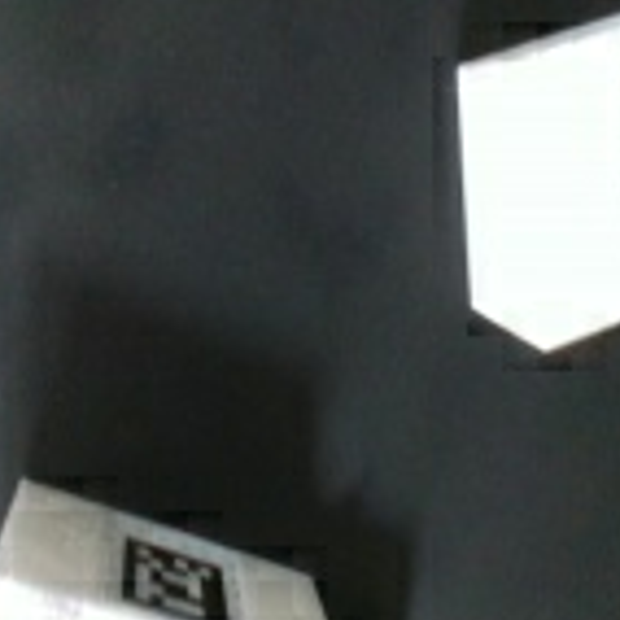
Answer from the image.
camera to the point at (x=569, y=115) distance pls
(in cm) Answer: 13.0 cm.
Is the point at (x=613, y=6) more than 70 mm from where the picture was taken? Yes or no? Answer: Yes.
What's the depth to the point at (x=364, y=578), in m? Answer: 0.157 m.
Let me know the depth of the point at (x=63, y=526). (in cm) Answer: 13.0 cm.
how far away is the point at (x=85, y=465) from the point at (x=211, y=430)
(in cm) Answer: 2.6 cm.
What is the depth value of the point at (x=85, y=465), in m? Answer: 0.141 m.
